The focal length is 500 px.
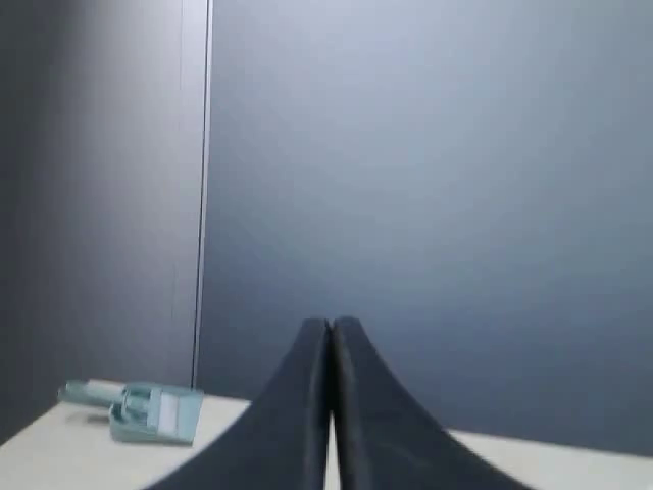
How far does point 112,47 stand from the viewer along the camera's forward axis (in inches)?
39.99

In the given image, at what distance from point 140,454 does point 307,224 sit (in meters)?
0.523

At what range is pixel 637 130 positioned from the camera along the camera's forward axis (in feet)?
2.884

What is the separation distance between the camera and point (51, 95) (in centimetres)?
105.8

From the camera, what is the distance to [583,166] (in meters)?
0.904

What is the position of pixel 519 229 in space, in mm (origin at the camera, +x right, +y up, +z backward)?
(363, -13, -939)

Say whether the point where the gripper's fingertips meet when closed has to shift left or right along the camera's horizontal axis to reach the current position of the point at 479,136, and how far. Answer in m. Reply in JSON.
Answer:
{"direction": "right", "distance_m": 0.281}

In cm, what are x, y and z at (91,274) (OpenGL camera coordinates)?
(-51.4, -11.4, -111.4)

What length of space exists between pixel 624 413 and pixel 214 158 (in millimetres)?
932

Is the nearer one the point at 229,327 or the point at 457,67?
the point at 457,67

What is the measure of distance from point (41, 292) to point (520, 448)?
1.027 m

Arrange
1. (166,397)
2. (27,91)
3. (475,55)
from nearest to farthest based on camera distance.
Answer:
(166,397), (475,55), (27,91)

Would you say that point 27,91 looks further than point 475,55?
Yes

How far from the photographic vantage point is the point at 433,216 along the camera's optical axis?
961 millimetres

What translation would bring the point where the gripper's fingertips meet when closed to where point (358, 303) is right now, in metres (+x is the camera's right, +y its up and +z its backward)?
(0.067, -0.133, -0.897)

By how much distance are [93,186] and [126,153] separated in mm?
107

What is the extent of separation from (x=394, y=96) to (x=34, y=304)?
3.028 feet

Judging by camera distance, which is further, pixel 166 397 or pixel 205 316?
pixel 205 316

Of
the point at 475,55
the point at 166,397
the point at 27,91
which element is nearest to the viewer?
the point at 166,397

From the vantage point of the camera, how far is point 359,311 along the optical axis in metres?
1.019

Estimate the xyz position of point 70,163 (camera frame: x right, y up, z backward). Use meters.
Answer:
(-0.540, 0.124, -1.078)

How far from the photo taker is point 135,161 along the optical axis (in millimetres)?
1049

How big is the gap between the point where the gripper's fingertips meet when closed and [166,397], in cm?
66.1

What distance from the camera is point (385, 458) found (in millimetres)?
64

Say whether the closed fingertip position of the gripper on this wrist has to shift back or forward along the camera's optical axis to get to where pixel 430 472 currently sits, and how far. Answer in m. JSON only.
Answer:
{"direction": "back", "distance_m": 0.059}

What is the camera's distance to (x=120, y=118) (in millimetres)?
1038

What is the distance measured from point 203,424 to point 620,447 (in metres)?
0.804
